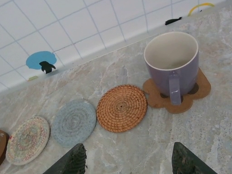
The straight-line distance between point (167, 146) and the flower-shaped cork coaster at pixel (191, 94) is 104 millimetres.
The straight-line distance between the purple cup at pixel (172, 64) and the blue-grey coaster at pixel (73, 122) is 236 millimetres.
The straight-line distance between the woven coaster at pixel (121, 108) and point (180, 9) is 321 millimetres.
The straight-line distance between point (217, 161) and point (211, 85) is 134 millimetres.
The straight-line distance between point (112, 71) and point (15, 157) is 277 millimetres.
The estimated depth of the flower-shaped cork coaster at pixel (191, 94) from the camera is 317 millimetres.
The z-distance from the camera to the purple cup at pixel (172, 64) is 358 millimetres.
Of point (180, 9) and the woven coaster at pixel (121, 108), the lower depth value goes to the woven coaster at pixel (121, 108).
